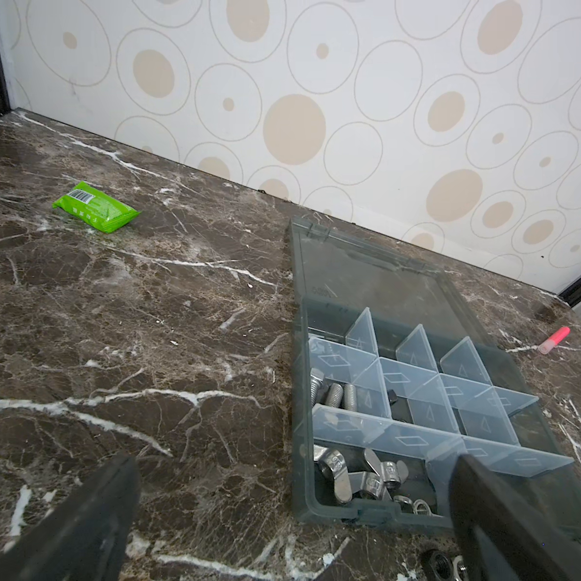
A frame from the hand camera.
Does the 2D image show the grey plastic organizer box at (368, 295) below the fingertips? No
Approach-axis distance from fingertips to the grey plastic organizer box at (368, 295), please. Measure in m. 0.367
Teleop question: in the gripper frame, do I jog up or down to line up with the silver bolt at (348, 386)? down
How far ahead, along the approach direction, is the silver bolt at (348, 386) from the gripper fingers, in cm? 20.3
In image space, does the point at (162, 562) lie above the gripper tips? No
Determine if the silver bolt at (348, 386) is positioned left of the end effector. No
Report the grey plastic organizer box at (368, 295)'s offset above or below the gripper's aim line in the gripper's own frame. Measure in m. 0.137 down
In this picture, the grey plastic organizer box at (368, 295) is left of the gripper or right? right
